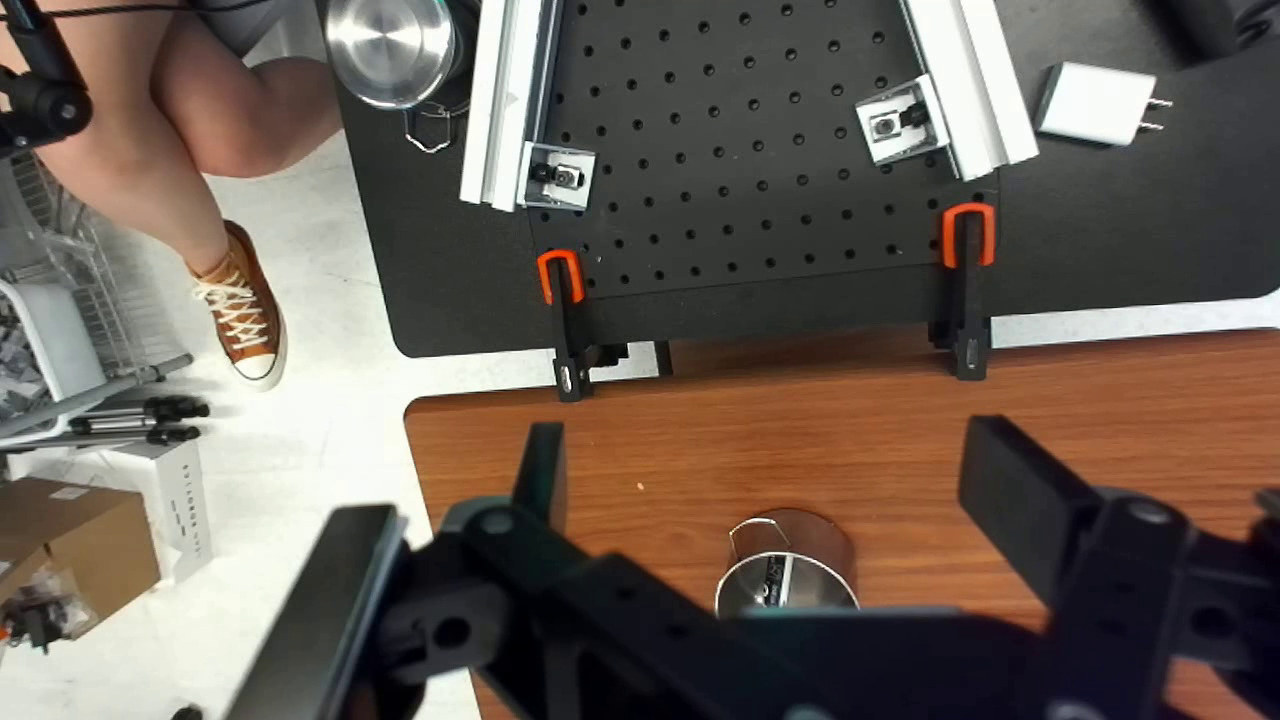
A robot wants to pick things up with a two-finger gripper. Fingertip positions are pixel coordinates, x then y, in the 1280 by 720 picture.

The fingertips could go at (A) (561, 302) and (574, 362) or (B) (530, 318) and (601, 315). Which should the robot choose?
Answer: B

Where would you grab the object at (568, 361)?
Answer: [[545, 327], [587, 327]]

